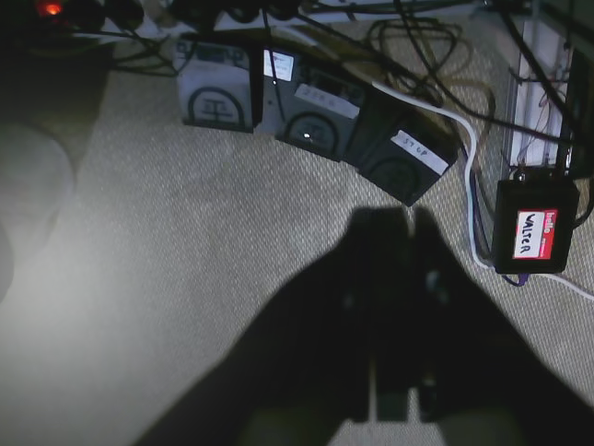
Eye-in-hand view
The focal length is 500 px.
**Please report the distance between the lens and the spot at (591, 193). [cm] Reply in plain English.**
The distance between the lens and the spot at (591, 193) is 65.4 cm.

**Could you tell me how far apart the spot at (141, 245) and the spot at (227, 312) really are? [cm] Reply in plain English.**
The segment joining the spot at (141, 245) and the spot at (227, 312) has a length of 16.2 cm.

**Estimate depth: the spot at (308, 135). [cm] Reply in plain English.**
The distance between the lens and the spot at (308, 135) is 62.8 cm.

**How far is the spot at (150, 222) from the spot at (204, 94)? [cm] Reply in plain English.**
A straight line from the spot at (150, 222) to the spot at (204, 94) would be 24.1 cm long.

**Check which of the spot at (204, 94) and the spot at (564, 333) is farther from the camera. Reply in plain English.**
Of the spot at (204, 94) and the spot at (564, 333), the one with the larger depth is the spot at (564, 333).

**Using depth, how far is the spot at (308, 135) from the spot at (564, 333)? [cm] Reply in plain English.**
Straight-line distance, the spot at (308, 135) to the spot at (564, 333): 54.1 cm.

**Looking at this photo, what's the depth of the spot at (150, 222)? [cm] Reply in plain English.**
As far as I can tell, the spot at (150, 222) is 77.5 cm from the camera.

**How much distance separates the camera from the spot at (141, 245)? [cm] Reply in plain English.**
Looking through the camera, the spot at (141, 245) is about 79.8 cm away.

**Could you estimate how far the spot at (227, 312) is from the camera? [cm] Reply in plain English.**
The estimated depth of the spot at (227, 312) from the camera is 82.8 cm.

